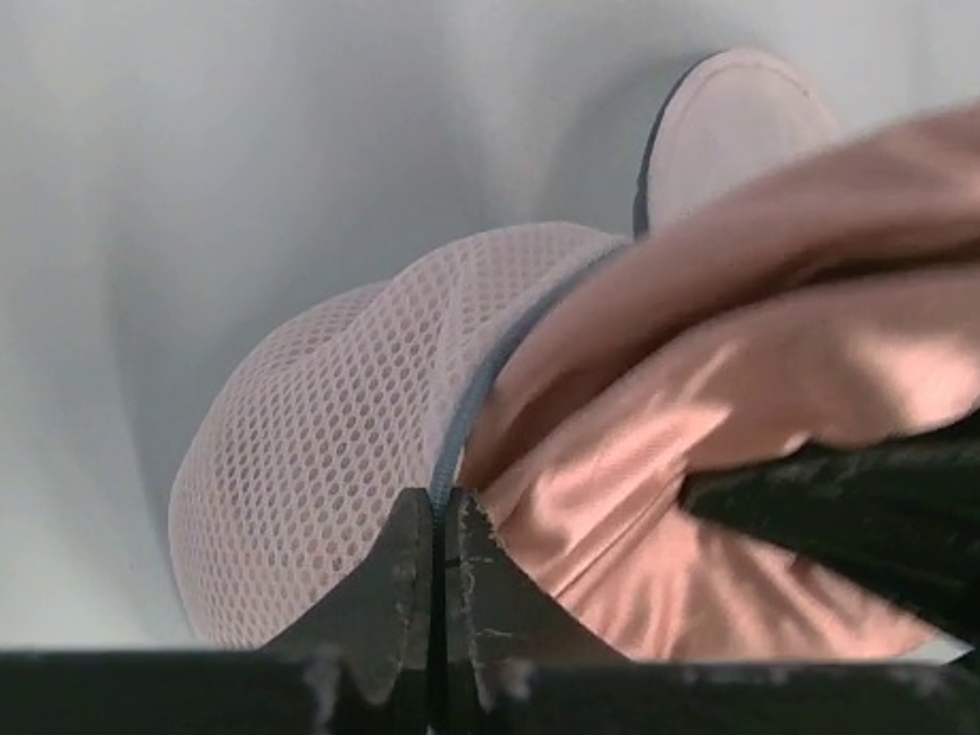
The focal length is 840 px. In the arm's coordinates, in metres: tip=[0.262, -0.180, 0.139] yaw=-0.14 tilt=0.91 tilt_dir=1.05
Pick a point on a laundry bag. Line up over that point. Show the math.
Laundry bag: pixel (305, 459)
Going straight down, the gripper lands at: (271, 444)
Gap right in the image ≈ -0.014 m (as if seen from straight overhead; perspective puts the point's pixel right of the landing spot)
Gap up in the image ≈ 0.006 m
Image right, in the arm's axes = (cos(yaw), sin(yaw)) = (cos(-0.14), sin(-0.14)) = (0.990, -0.140)
Image up, in the arm's axes = (-sin(yaw), cos(yaw)) = (0.140, 0.990)
Move = gap right × image right + gap up × image up = -0.014 × (0.990, -0.140) + 0.006 × (0.140, 0.990) = (-0.013, 0.008) m
New position = tip + move = (0.262, -0.180) + (-0.013, 0.008) = (0.249, -0.172) m
Distance to move = √((-0.013)² + 0.008²) = 0.015 m
Lined up already (within 0.02 m)? 0.015 < 0.02, so yes
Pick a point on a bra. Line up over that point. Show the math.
Bra: pixel (763, 373)
Going straight down, the gripper lands at: (271, 444)
Gap right in the image ≈ 0.053 m
Gap up in the image ≈ 0.024 m
Image right, in the arm's axes = (cos(yaw), sin(yaw)) = (cos(-0.14), sin(-0.14)) = (0.990, -0.140)
Image up, in the arm's axes = (-sin(yaw), cos(yaw)) = (0.140, 0.990)
Move = gap right × image right + gap up × image up = 0.053 × (0.990, -0.140) + 0.024 × (0.140, 0.990) = (0.056, 0.016) m
New position = tip + move = (0.262, -0.180) + (0.056, 0.016) = (0.318, -0.164) m
Distance to move = √(0.056² + 0.016²) = 0.058 m
Lined up already (within 0.02 m)? 0.058 ≥ 0.02, so no
